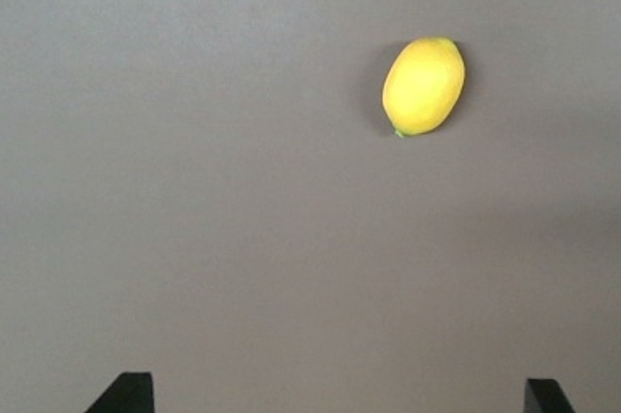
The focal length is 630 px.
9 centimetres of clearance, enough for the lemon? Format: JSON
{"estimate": true}
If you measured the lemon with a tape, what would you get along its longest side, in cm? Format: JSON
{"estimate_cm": 9.0}
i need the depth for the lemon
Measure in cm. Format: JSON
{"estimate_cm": 51.9}
